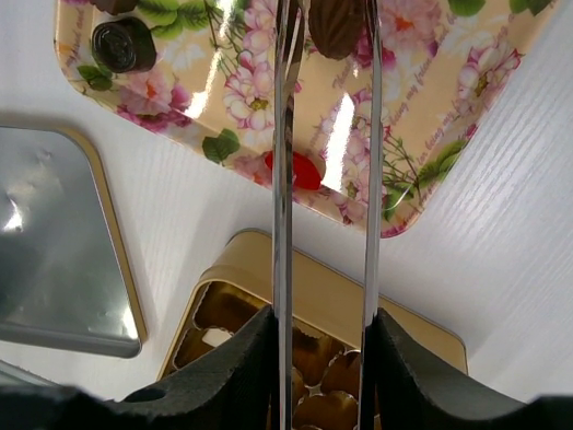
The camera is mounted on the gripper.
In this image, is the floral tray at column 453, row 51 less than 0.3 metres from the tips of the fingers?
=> yep
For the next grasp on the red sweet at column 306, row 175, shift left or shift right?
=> left
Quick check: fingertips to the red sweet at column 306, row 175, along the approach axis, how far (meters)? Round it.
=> approx. 0.11 metres
